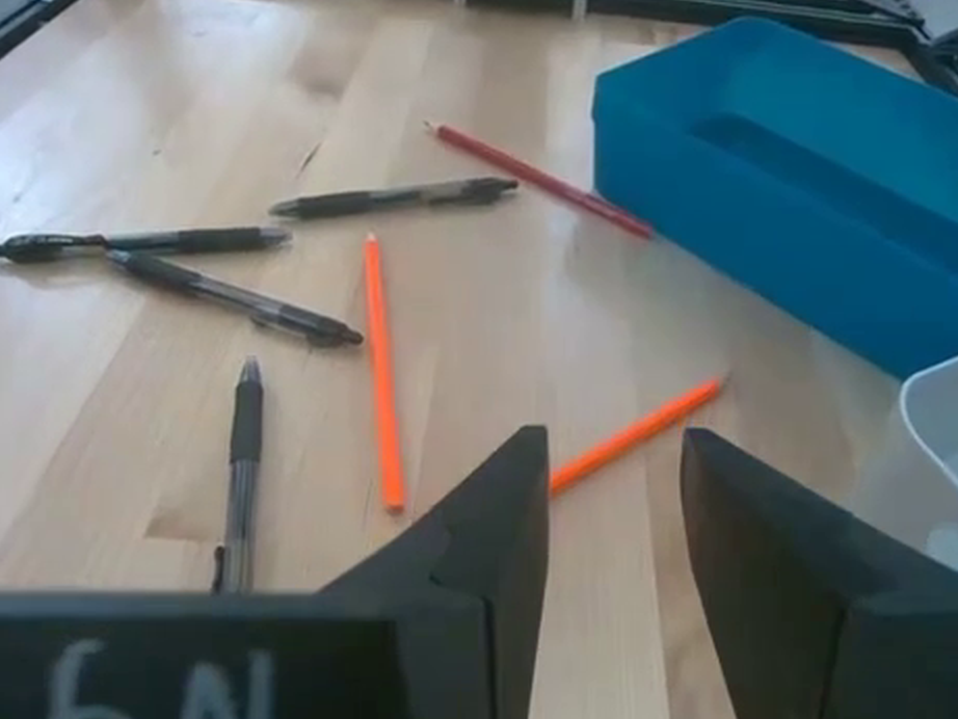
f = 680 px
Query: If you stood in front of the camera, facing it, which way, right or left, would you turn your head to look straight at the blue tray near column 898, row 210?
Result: Left.
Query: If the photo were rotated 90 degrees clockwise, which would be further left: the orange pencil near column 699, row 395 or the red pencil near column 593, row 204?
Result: The orange pencil.
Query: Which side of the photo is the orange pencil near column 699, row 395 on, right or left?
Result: Right.
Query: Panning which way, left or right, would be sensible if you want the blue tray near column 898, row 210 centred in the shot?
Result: Right.
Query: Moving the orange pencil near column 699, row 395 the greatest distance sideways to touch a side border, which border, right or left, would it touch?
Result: Left.
